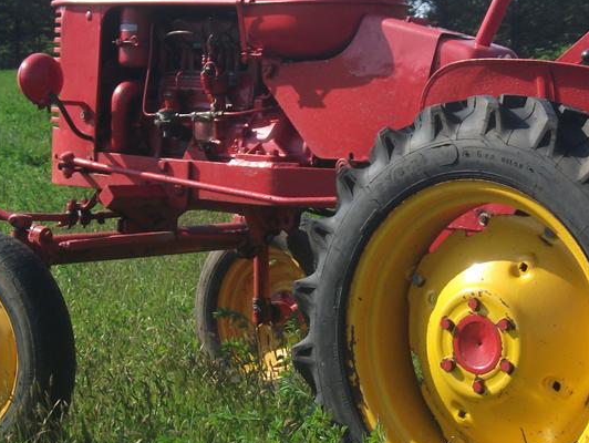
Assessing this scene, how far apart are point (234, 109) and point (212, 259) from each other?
1185 millimetres

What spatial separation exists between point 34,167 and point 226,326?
26.6ft

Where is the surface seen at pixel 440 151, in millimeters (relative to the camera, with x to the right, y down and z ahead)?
(386, -187, 2936)

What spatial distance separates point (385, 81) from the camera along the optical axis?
4.06 metres

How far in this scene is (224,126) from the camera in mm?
4645

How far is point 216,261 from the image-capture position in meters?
5.59

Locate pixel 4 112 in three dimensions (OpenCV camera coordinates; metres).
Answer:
(-5.97, -2.28, 23.93)

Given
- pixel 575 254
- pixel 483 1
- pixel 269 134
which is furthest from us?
pixel 483 1

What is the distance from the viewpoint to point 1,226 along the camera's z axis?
931 centimetres

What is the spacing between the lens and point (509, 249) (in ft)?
10.1

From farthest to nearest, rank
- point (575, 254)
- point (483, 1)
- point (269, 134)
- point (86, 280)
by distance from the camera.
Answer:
point (483, 1) > point (86, 280) > point (269, 134) > point (575, 254)

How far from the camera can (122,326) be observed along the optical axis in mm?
5562

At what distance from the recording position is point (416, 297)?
10.6 feet

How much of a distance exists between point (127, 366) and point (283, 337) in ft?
2.52

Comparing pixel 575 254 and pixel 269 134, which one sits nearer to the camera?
pixel 575 254

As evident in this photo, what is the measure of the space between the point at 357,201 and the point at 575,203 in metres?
0.69

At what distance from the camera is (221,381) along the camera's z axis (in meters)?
4.55

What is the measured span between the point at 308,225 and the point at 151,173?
1.75 m

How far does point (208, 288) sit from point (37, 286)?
4.88 ft

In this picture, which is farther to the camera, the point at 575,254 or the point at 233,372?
the point at 233,372

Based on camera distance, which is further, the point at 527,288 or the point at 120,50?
the point at 120,50

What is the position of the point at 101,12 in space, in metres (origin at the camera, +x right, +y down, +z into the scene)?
(-0.84, -0.91, 4.98)

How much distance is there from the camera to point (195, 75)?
4.80 metres
